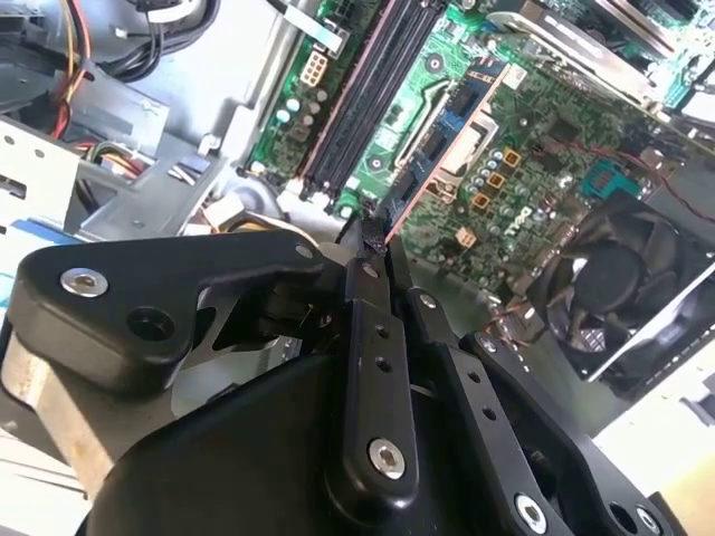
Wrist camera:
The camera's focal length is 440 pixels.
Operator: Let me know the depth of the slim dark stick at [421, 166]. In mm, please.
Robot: Approximately 149 mm
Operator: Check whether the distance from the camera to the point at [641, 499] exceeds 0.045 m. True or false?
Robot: True
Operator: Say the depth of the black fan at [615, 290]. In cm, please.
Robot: Approximately 25.1 cm
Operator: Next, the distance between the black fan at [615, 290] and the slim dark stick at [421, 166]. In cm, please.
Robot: Approximately 16.9 cm
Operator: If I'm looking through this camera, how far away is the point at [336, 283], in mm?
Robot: Approximately 118 mm
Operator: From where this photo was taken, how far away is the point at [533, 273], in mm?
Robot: Approximately 363 mm
